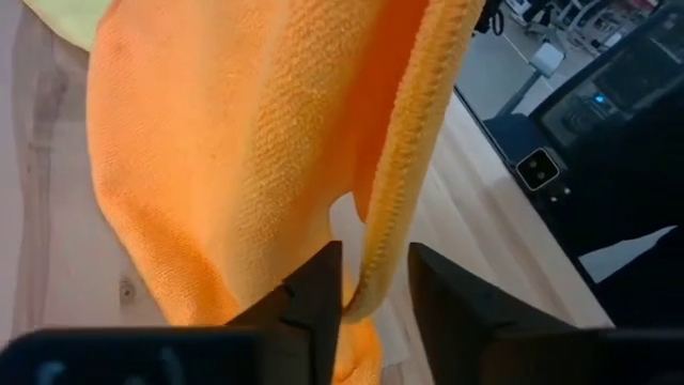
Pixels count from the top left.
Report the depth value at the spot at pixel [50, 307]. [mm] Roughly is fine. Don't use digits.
one hundred seventy-eight millimetres
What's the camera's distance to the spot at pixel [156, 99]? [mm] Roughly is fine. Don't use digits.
one hundred eighty-four millimetres
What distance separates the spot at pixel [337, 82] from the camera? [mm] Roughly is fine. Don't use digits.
ninety-nine millimetres
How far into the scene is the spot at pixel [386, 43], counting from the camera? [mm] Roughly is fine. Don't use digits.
ninety-five millimetres
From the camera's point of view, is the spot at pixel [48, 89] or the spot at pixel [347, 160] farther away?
the spot at pixel [48, 89]
